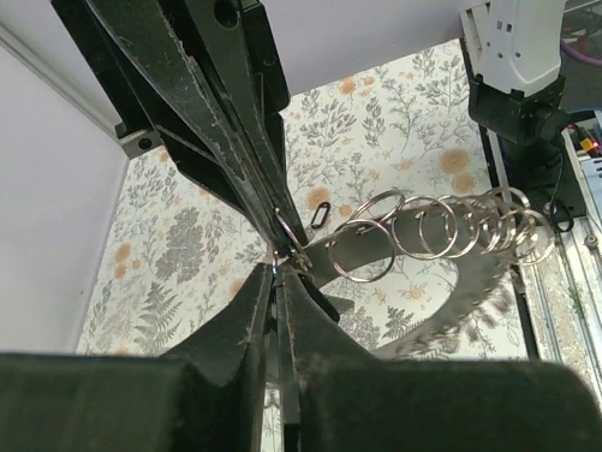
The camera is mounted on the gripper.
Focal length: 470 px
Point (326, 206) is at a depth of 70 cm.
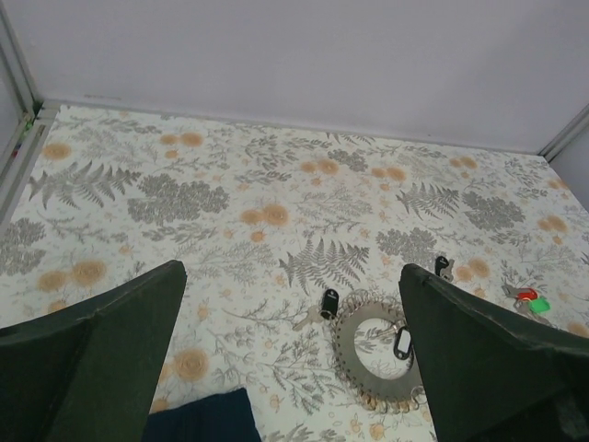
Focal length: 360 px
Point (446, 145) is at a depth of 85 cm.
